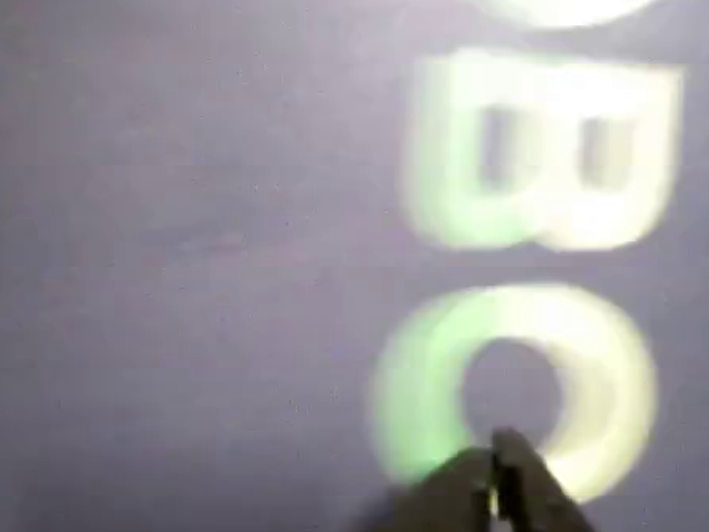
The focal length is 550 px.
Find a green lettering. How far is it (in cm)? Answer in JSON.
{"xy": [549, 177], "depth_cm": 11.5}
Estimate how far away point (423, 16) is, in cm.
11.1
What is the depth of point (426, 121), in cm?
11.1
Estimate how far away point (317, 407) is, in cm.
10.7
